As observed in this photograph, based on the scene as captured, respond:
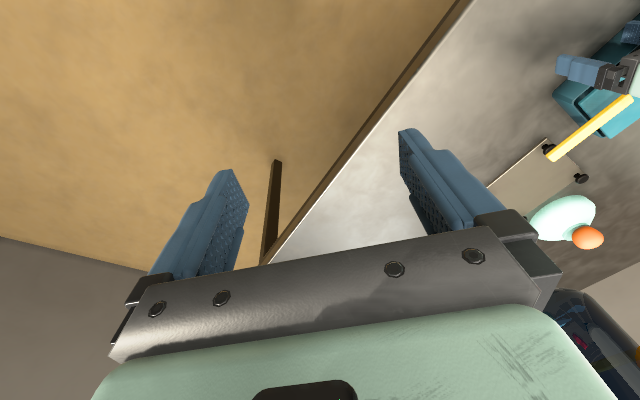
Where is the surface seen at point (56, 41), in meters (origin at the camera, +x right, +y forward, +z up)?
(-1.031, 1.009, 0.620)

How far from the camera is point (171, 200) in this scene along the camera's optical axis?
1.533 metres

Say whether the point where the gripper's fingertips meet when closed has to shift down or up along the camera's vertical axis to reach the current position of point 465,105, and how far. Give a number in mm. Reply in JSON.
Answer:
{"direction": "up", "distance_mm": 163}

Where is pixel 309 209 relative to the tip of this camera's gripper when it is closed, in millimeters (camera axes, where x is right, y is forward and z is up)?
(-24, 479, -40)

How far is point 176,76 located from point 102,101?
369mm

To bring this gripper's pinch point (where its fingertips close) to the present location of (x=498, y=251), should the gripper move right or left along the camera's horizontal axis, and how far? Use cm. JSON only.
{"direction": "right", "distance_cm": 4.2}

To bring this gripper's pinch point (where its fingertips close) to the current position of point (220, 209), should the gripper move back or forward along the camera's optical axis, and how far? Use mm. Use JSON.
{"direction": "back", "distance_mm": 32}

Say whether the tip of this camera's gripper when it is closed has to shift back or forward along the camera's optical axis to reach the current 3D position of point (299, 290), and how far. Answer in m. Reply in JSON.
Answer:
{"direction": "back", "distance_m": 0.091}

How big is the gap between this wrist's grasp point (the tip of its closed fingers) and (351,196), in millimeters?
466

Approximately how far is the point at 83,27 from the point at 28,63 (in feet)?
0.994

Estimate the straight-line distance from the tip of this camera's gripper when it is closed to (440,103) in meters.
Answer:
0.436

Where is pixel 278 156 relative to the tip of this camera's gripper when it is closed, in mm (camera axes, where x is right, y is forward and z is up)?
(-225, 1252, 220)

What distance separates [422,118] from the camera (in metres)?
0.502

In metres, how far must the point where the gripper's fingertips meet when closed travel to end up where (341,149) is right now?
1.288

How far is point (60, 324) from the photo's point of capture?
4.840 feet

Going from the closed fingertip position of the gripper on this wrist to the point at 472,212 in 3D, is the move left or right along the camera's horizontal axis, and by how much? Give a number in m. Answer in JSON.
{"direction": "right", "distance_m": 0.049}

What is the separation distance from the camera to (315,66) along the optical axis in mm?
1138

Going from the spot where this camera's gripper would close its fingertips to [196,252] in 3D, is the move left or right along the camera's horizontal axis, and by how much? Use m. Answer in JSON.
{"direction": "left", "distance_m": 0.046}

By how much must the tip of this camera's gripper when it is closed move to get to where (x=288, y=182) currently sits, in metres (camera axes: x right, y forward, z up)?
(-0.184, 1.366, 0.086)

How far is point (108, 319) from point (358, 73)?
2039mm
